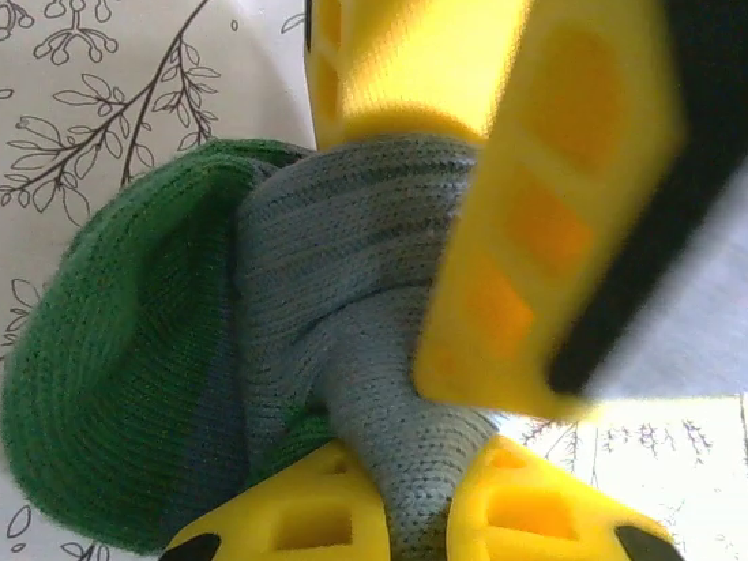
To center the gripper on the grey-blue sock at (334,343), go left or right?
left

